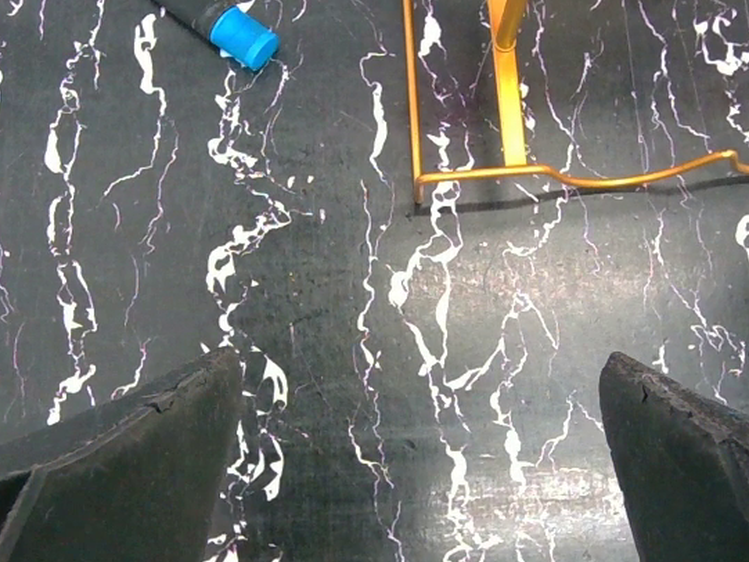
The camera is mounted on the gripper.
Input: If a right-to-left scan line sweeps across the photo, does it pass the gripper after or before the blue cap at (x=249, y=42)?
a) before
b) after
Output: a)
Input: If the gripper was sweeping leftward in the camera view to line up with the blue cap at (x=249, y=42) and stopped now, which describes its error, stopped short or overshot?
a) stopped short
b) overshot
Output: a)
